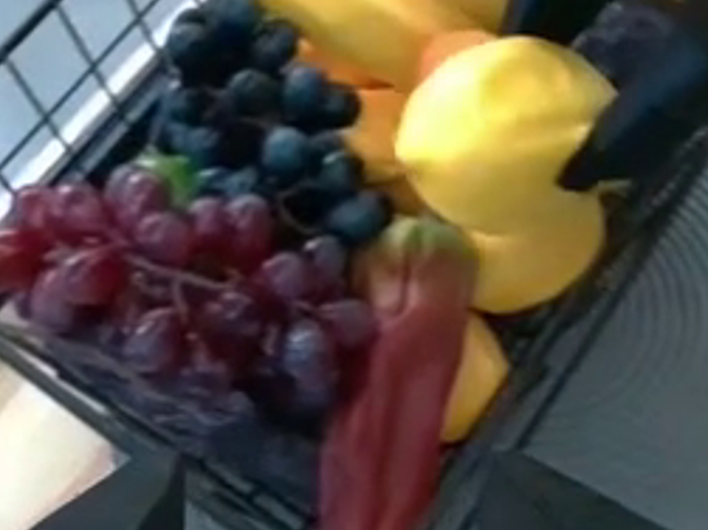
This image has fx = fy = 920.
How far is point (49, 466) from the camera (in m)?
0.382
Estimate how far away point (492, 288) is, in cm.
32.1
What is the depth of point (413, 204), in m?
0.335
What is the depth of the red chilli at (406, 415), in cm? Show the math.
True span ≈ 3.2 cm
Edges: (347, 401), (443, 425)
Apparent span = sqrt((443 - 347)^2 + (425 - 401)^2) = 99 px
Distance = focal length * true span / apparent span = 920 * 3.2 / 99 = 29.7 cm
